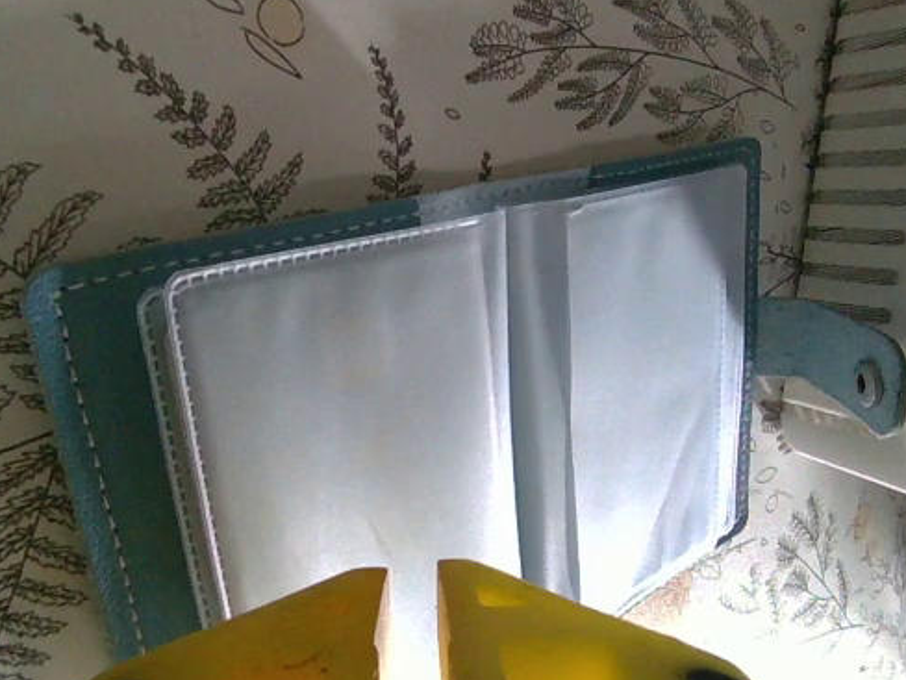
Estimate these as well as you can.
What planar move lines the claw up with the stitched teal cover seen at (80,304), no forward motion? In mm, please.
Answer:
41 left / 37 up
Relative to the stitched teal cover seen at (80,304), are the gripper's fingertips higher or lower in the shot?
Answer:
lower
